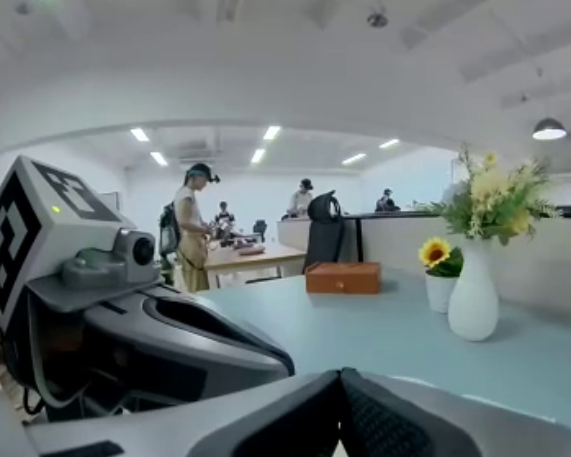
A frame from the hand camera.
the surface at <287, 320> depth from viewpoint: 23.7 inches
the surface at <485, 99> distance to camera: 134.5 inches
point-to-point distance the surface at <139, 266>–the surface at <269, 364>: 4.3 inches
